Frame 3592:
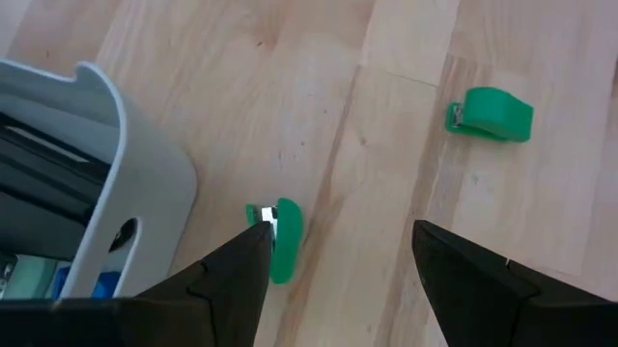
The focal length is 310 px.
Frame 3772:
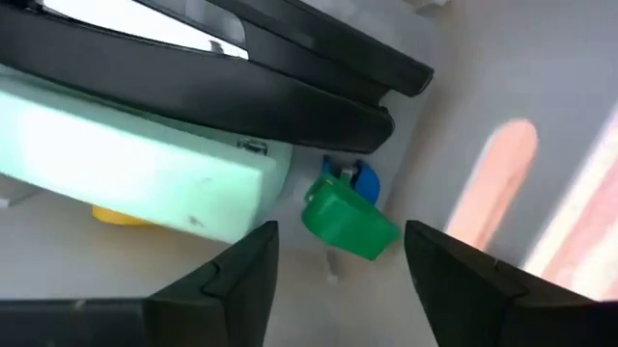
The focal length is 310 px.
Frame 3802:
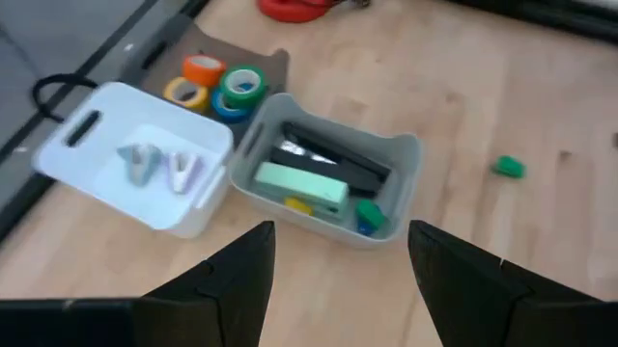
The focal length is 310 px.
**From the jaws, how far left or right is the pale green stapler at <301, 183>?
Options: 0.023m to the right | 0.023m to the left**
0.023m to the left

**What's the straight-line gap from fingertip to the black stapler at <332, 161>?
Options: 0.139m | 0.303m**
0.303m

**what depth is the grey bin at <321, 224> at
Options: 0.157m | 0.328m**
0.328m

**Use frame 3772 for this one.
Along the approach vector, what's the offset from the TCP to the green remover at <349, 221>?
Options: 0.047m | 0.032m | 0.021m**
0.021m

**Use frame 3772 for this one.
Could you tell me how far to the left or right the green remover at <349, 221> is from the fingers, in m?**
0.006m to the right

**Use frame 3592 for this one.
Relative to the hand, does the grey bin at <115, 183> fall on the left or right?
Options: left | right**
left

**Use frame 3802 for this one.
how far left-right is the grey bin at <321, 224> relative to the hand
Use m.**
0.001m to the left

